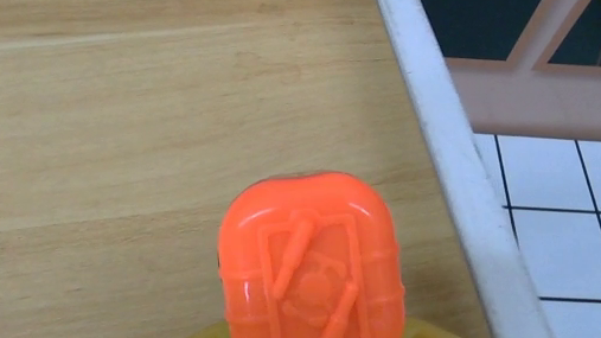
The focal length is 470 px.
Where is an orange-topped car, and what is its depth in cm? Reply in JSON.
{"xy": [308, 252], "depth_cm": 6.5}
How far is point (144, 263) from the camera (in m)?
0.122
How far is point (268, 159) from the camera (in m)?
0.140
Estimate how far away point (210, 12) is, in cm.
17.0
